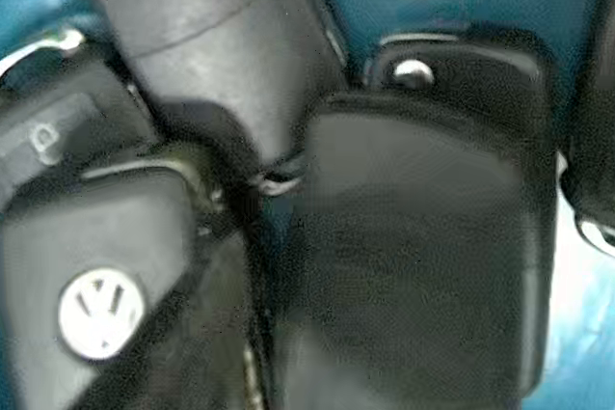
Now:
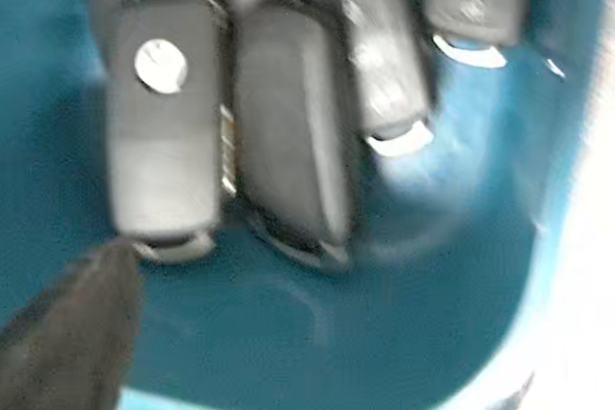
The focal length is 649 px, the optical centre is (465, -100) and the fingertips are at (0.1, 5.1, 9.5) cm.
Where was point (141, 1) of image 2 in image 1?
[61, 179]
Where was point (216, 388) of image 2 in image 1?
out of view
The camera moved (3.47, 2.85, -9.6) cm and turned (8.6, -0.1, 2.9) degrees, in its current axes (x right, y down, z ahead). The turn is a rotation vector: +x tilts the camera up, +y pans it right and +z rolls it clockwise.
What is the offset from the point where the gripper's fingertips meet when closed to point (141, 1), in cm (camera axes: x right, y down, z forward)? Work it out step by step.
In image 1: (61, 179)
Lens distortion: small
With the camera's turn undone = (61, 179) rotated by (-8.6, 0.1, -2.9) degrees = (47, 326)
Disparity in y = 326 - 1 = 325 px
Pixels from centre = 326 - (-100) = 426 px
Depth = (focal length * move down - pixels from centre * move ahead) / disparity = (649 * 2.85 - 426 * (-9.6)) / 325 = (1849.65 - (-4089.6)) / 325 = 5939.25 / 325 = 18.3 cm
Right of the camera: about -9.1 cm
Down from the camera: about 2.7 cm
Offset = (right, down, depth) - fingertips = (-9.1, 2.7, 18.3) - (0.1, 5.1, 9.5) = (-9.2, -2.4, 8.8) cm
Would closing now pinch that exact spot? no
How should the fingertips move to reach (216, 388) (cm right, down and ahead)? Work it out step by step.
In image 1: out of view, so can't triangulate
Estimated depth: about 15.5 cm
Right of the camera: about -6.0 cm
Down from the camera: about 10.9 cm
Offset = (right, down, depth) - fingertips = (-6.0, 10.9, 15.5) - (0.1, 5.1, 9.5) = (-6.1, 5.8, 6.0) cm
Would closing now pinch that exact spot? no
